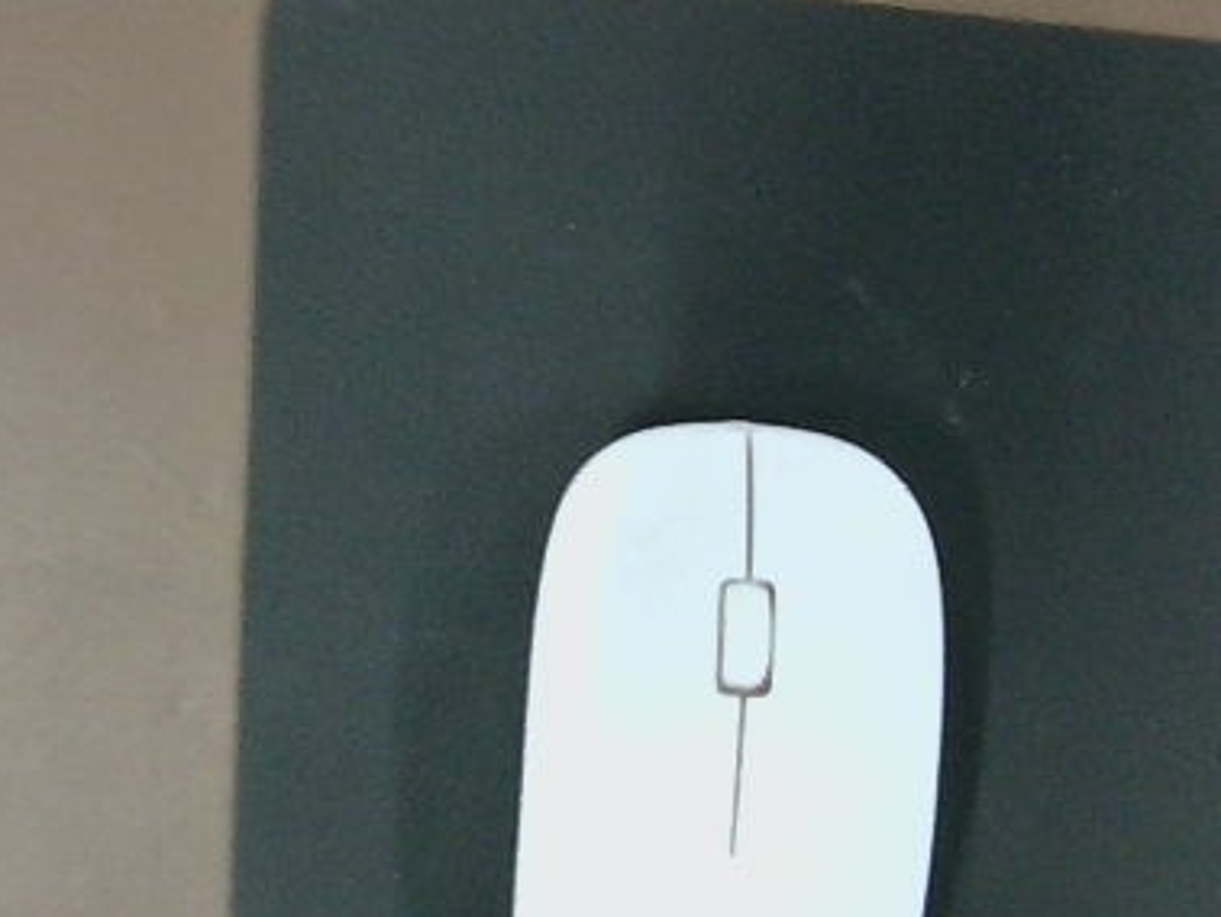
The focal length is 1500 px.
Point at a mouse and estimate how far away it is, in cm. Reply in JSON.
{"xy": [734, 724], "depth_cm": 20.2}
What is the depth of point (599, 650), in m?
0.200
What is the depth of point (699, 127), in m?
0.209
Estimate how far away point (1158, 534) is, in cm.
22.6
